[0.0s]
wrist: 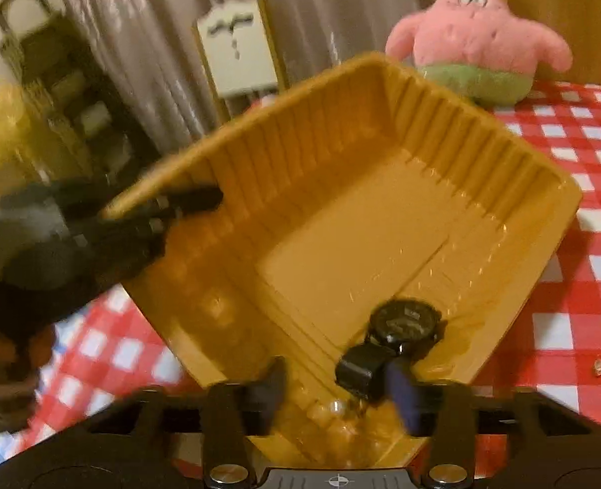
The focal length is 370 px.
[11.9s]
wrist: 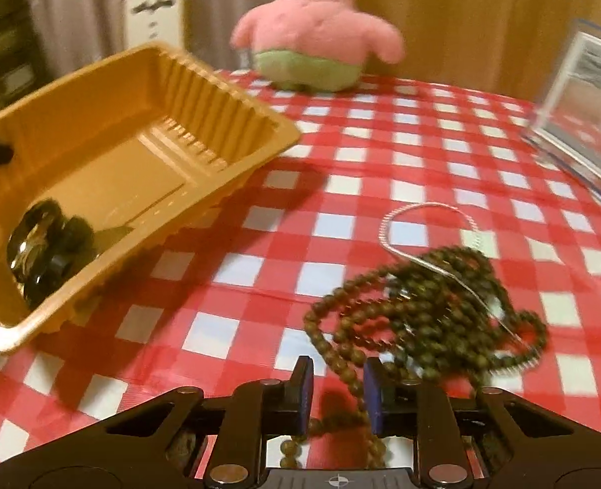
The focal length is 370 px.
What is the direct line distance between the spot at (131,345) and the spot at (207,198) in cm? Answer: About 10.3 cm
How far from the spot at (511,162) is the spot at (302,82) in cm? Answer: About 28.8 cm
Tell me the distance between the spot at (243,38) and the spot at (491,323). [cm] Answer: About 50.0 cm
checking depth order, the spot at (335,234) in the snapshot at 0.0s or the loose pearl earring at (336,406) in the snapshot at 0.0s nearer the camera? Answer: The loose pearl earring at (336,406) in the snapshot at 0.0s
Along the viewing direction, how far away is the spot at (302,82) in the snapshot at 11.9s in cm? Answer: About 47.7 cm
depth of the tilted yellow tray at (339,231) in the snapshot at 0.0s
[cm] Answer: About 27.9 cm
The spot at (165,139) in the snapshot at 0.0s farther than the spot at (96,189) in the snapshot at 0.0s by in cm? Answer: About 181.4 cm
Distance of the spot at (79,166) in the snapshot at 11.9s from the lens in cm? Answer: About 30.4 cm
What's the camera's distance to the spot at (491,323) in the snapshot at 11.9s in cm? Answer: About 19.8 cm
